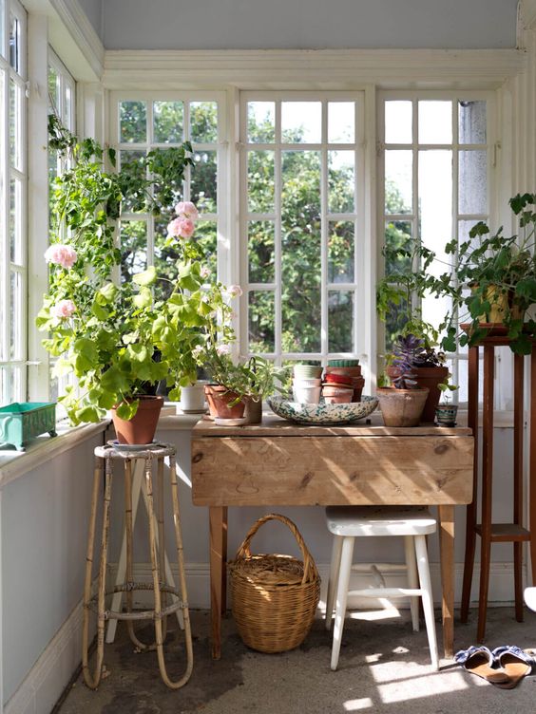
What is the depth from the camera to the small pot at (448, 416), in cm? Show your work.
Edges: (446, 403), (446, 426)
Physical size parallel to the image plane ≈ 8.9 cm
Size in pixels = 426 - 403 = 23 px
Focal length ≈ 740 px
Distance from the camera = focal length · physical size / size in pixels = 740 · 8.9 / 23 = 286.3 cm
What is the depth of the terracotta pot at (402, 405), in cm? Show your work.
Edges: (376, 394), (428, 394)
Physical size parallel to the image plane ≈ 19.4 cm
Size in pixels = 428 - 376 = 52 px
Distance from the camera = focal length · physical size / size in pixels = 740 · 19.4 / 52 = 276.1 cm
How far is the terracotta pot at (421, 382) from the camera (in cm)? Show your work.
Edges: (387, 372), (448, 372)
Physical size parallel to the image plane ≈ 24.6 cm
Size in pixels = 448 - 387 = 61 px
Distance from the camera = focal length · physical size / size in pixels = 740 · 24.6 / 61 = 298.4 cm
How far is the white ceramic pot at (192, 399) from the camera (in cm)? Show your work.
Edges: (197, 380), (197, 413)
Physical size parallel to the image plane ≈ 14.8 cm
Size in pixels = 413 - 380 = 33 px
Distance from the camera = focal length · physical size / size in pixels = 740 · 14.8 / 33 = 331.9 cm
